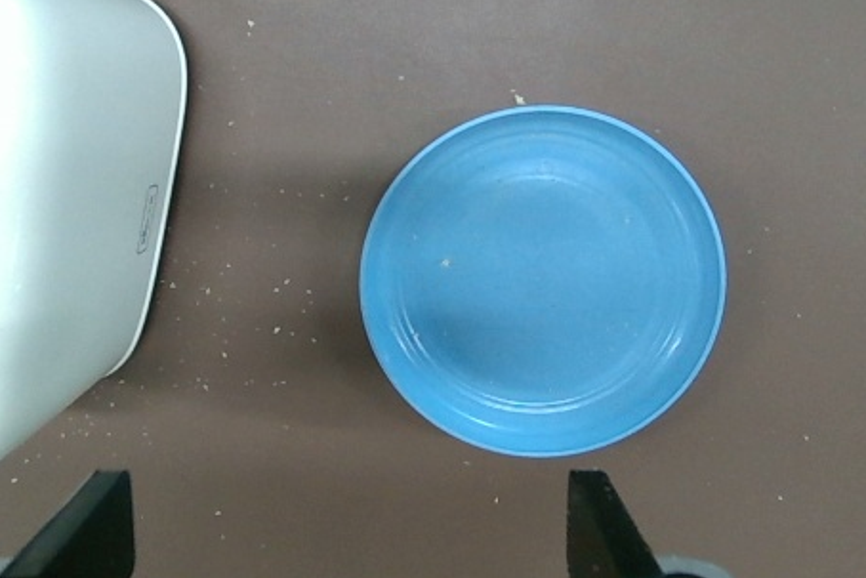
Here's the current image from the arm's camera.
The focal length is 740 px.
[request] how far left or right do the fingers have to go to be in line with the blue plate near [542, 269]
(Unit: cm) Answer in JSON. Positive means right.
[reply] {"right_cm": 9.2}
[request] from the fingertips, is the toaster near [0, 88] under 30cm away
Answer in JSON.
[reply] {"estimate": true}
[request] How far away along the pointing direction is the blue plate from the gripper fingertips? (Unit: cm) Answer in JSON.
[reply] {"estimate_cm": 26.0}
